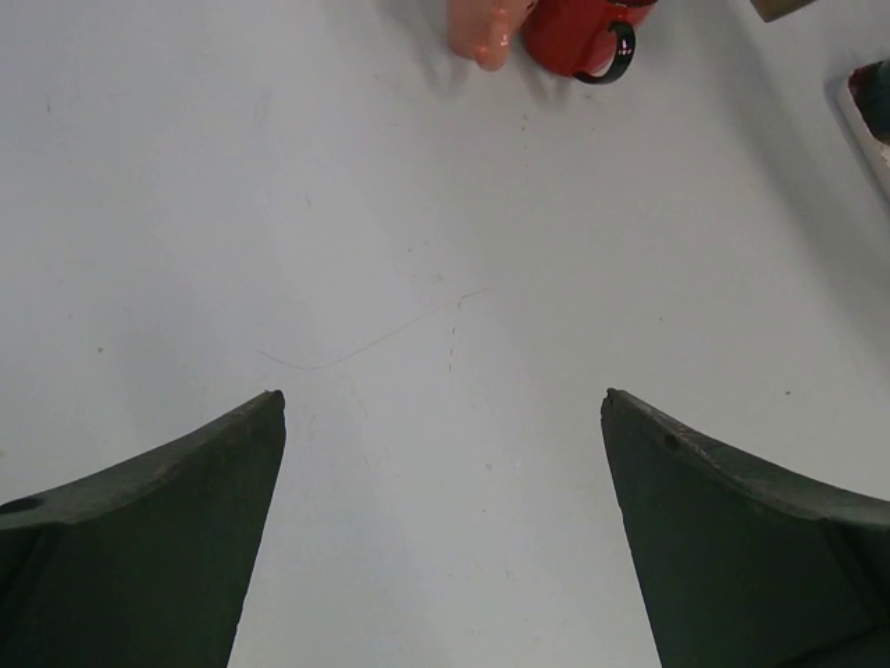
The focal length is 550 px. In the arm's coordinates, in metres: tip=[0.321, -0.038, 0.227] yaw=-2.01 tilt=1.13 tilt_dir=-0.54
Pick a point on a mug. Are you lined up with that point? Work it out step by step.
Mug: at (573, 38)
Going straight down, the gripper lands at: (380, 440)
Gap right in the picture ≈ 0.134 m
Gap up in the picture ≈ 0.298 m
Picture right, in the arm's axes = (cos(yaw), sin(yaw)) = (cos(-2.01), sin(-2.01)) = (-0.425, -0.905)
Picture up, in the arm's axes = (-sin(yaw), cos(yaw)) = (0.905, -0.425)
Move = gap right × picture right + gap up × picture up = 0.134 × (-0.425, -0.905) + 0.298 × (0.905, -0.425) = (0.213, -0.248) m
Goal = tip + move = (0.321, -0.038) + (0.213, -0.248) = (0.534, -0.286) m
Distance to move = √(0.213² + (-0.248)²) = 0.327 m
Lined up (within 0.02 m)? 0.327 ≥ 0.02, so no
